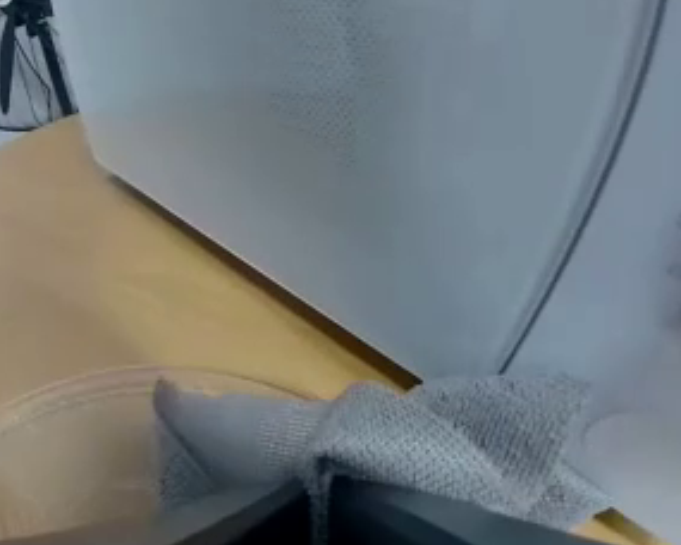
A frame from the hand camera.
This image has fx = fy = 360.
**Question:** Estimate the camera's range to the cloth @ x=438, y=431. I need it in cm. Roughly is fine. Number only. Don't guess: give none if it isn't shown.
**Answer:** 9

